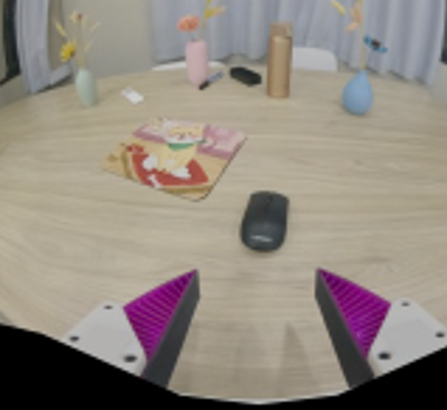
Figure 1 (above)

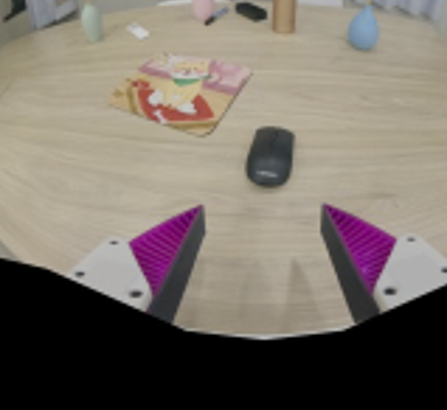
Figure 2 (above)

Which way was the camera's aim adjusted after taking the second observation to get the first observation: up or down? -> Up.
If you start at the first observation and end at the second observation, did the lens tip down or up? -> Down.
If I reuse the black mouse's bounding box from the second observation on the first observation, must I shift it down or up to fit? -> Down.
